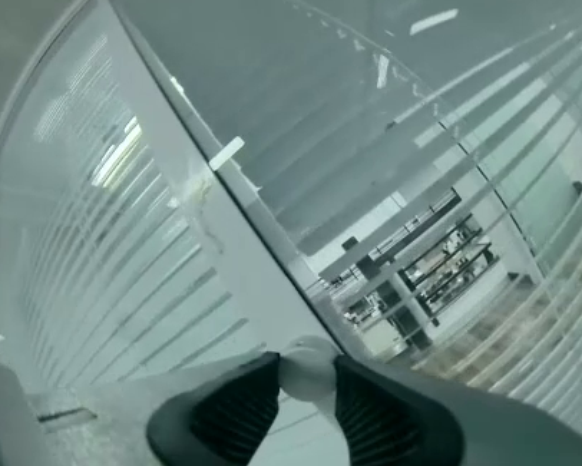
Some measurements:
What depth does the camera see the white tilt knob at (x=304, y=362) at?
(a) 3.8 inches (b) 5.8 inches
a
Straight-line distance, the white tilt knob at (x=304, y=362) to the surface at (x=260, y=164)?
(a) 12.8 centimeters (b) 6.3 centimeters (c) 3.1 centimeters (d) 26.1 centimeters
a
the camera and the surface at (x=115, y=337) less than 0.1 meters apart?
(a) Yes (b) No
b
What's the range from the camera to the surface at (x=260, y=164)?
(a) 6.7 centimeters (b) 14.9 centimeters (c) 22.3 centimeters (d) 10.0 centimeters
b
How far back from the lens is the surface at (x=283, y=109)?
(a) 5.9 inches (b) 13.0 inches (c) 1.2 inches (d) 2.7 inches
a
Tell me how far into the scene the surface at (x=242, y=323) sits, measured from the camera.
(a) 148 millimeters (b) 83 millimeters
a
